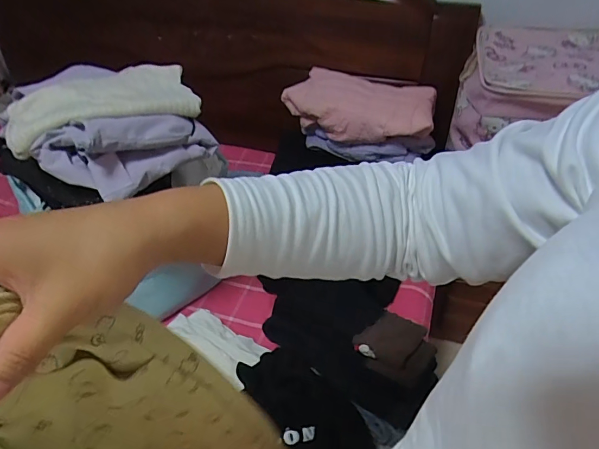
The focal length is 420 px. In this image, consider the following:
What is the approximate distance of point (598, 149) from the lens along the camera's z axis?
8.44 inches

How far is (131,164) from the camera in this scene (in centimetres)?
66.4

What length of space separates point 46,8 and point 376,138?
116.7 centimetres

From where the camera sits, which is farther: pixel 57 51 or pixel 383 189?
pixel 57 51

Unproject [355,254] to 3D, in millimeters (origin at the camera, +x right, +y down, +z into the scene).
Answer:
(42, 22, 312)

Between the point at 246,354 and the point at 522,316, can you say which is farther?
the point at 246,354

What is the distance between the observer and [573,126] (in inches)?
9.16

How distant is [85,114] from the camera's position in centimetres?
65.2

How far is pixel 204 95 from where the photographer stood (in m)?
1.66

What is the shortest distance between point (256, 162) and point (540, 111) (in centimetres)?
92.8

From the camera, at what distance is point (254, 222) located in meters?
0.26

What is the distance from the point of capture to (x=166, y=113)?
70.4 cm

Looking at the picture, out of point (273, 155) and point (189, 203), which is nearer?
point (189, 203)

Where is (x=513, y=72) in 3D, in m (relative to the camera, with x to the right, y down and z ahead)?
(0.529, -0.376, 1.033)

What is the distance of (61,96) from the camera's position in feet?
2.28

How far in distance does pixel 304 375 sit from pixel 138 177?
488 millimetres

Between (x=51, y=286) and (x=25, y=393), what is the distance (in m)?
0.07

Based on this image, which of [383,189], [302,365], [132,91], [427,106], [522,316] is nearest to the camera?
[522,316]

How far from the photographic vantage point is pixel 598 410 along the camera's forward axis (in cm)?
15.1

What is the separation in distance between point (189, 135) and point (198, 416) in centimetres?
47.7

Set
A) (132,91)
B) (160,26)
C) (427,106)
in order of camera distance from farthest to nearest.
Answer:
(160,26) > (427,106) > (132,91)

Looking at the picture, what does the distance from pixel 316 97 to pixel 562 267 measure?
3.414 feet

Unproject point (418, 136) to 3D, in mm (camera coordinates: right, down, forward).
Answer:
(326, -241, 1142)
